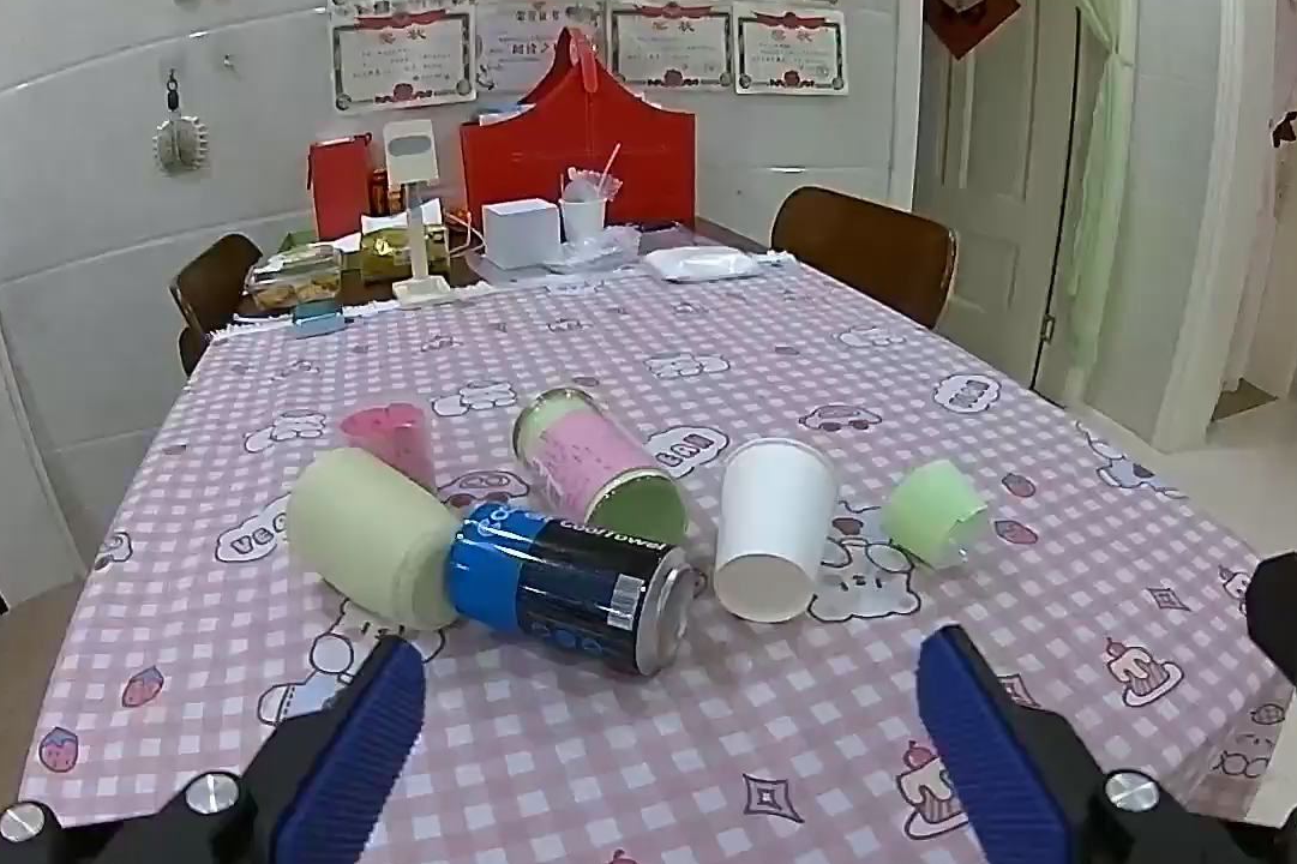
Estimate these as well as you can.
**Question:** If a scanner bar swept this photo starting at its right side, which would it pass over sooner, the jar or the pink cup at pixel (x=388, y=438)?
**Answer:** The jar

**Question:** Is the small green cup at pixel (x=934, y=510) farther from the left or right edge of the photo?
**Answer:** Left

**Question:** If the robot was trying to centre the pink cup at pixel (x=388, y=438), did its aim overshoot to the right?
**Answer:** Yes

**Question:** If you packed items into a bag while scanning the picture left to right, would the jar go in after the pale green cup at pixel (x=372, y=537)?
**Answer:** Yes

